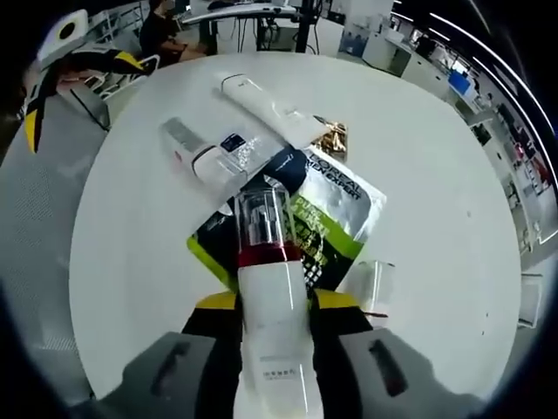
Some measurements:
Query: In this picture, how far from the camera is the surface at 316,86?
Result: About 261 mm.
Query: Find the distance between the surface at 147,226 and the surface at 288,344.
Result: About 153 mm.
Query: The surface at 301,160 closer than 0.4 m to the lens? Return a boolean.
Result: True
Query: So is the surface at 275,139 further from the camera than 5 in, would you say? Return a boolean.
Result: True
